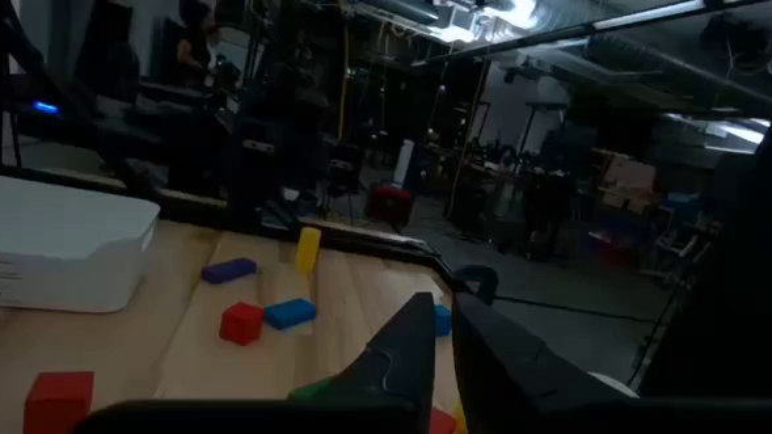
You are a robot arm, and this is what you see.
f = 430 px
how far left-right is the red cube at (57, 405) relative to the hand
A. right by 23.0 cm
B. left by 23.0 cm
B
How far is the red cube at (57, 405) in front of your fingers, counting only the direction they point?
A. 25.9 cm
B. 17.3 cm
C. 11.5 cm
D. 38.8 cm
C
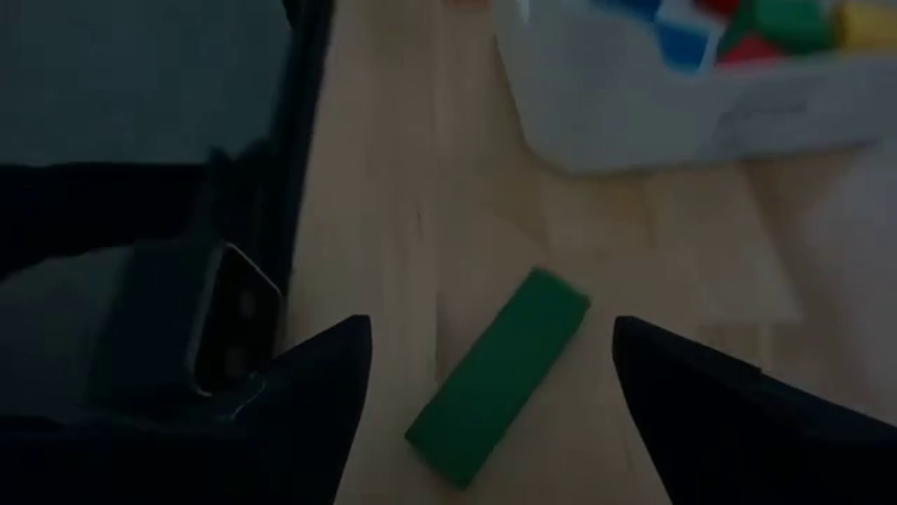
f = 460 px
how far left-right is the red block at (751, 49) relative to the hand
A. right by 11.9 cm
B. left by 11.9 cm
A
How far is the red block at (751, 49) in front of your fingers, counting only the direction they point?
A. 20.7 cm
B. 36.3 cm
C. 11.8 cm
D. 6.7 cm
C
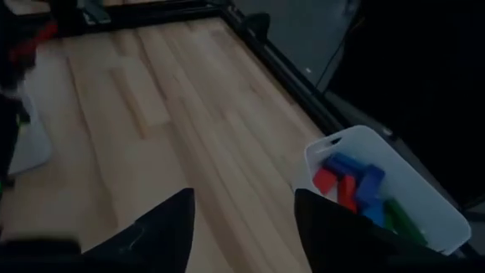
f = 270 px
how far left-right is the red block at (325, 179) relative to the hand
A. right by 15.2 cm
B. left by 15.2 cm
A
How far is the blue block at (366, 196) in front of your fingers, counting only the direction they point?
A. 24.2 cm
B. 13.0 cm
A
